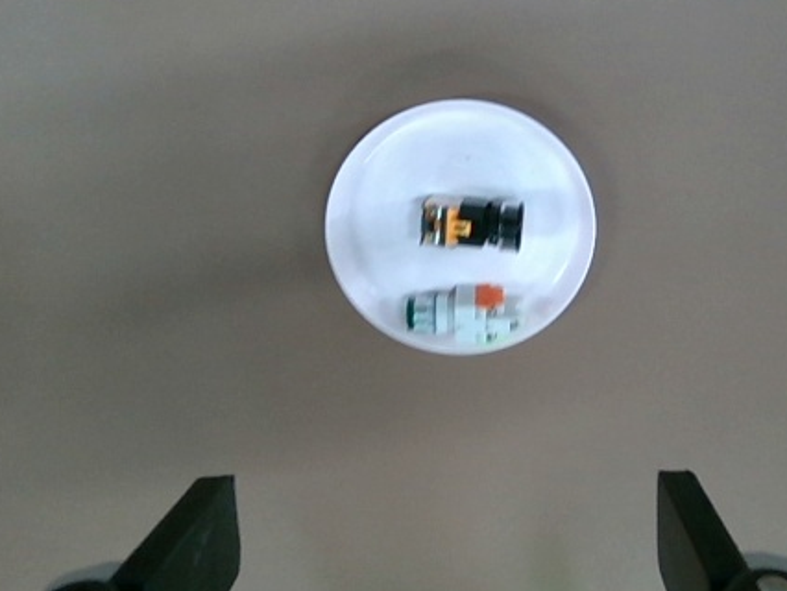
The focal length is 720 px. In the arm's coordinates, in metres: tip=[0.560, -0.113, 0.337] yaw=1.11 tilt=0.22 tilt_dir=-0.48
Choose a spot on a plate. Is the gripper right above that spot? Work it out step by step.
Plate: pixel (446, 148)
Spot straight below the gripper: (474, 146)
Gap right in the picture ≈ -0.020 m
Gap up in the picture ≈ -0.001 m
Picture right, in the arm's axes = (cos(yaw), sin(yaw)) = (cos(1.11), sin(1.11)) = (0.445, 0.896)
Picture up, in the arm's axes = (-sin(yaw), cos(yaw)) = (-0.896, 0.445)
Move = gap right × picture right + gap up × picture up = -0.020 × (0.445, 0.896) + (-0.001) × (-0.896, 0.445) = (-0.008, -0.018) m
New position = tip + move = (0.560, -0.113) + (-0.008, -0.018) = (0.552, -0.131) m
Distance to move = √((-0.008)² + (-0.018)²) = 0.01970 m
Lined up (within 0.02 m)? 0.01970 < 0.02, so yes
